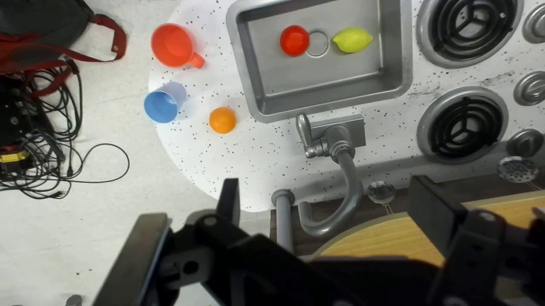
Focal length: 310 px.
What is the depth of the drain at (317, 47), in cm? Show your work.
Physical size: about 3.8 cm
Endpoints: (316, 56), (320, 32)
Size in the image = sqrt((320 - 316)^2 + (56 - 32)^2) = 24 px
Distance from the camera = focal length * physical size / size in the image = 310 * 3.8 / 24 = 49.1 cm
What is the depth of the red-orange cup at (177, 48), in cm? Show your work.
Physical size: about 5.7 cm
Endpoints: (157, 59), (193, 40)
Size in the image = sqrt((193 - 157)^2 + (59 - 40)^2) = 41 px
Distance from the camera = focal length * physical size / size in the image = 310 * 5.7 / 41 = 43.1 cm
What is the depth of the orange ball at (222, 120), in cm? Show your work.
Physical size: about 4.1 cm
Endpoints: (209, 120), (236, 120)
Size in the image = 236 - 209 = 27 px
Distance from the camera = focal length * physical size / size in the image = 310 * 4.1 / 27 = 47.1 cm
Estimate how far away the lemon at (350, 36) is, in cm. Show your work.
Physical size: about 4.0 cm
Endpoints: (344, 29), (362, 50)
Size in the image = sqrt((362 - 344)^2 + (50 - 29)^2) = 28 px
Distance from the camera = focal length * physical size / size in the image = 310 * 4.0 / 28 = 44.3 cm
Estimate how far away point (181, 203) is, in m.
1.275
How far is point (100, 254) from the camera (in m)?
1.424
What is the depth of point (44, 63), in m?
0.886
